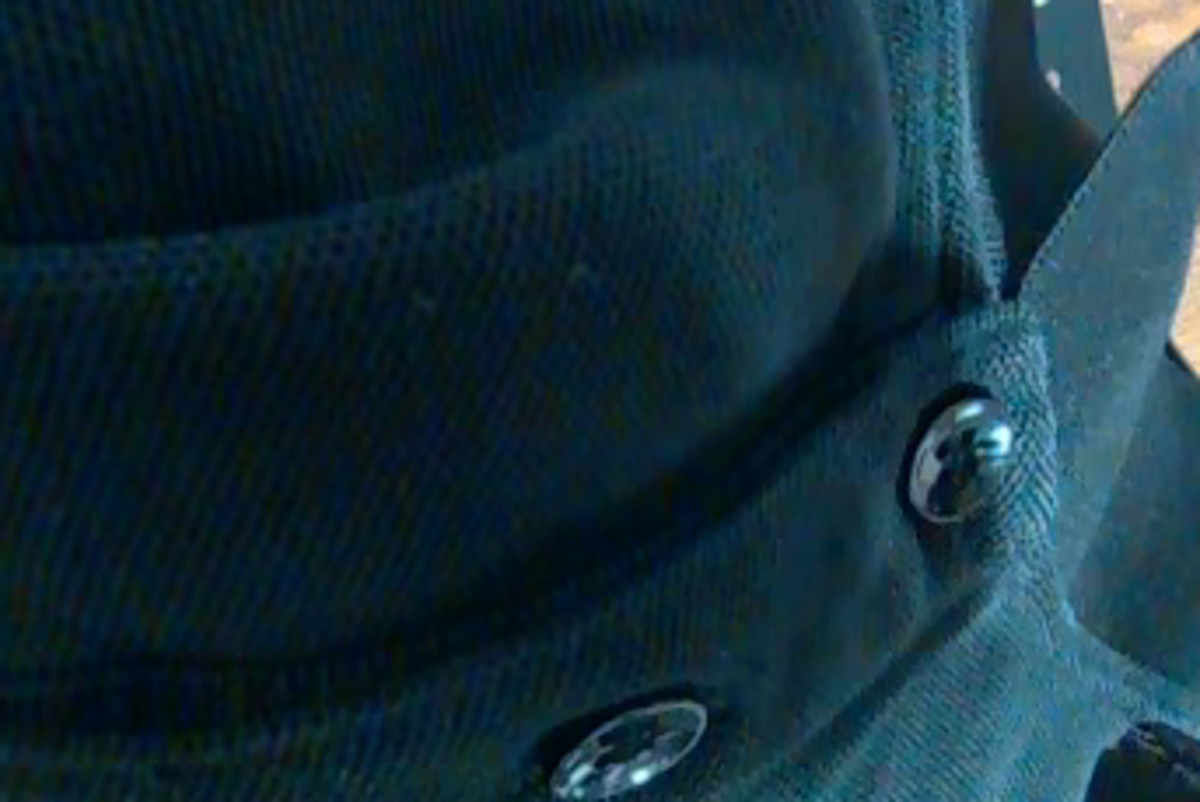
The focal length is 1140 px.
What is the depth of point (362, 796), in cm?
6.9
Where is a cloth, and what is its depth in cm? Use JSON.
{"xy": [449, 176], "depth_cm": 6.5}
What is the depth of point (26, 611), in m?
0.064
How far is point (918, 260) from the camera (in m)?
0.093
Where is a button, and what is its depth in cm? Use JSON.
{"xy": [641, 740], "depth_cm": 7.8}
